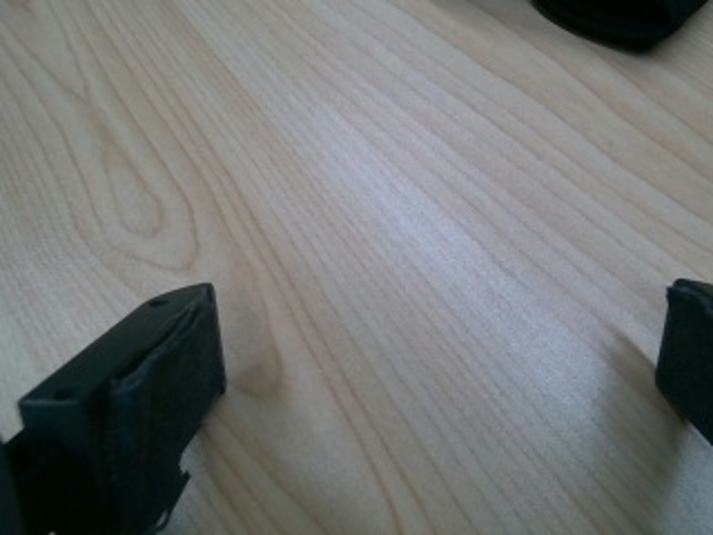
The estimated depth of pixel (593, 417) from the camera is 9.2 cm.
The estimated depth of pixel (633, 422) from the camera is 9.1 cm.
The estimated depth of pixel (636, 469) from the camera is 8.7 cm.
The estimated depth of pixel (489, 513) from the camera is 8.5 cm.
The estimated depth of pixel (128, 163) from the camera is 12.8 cm.
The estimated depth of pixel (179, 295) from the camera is 8.3 cm.
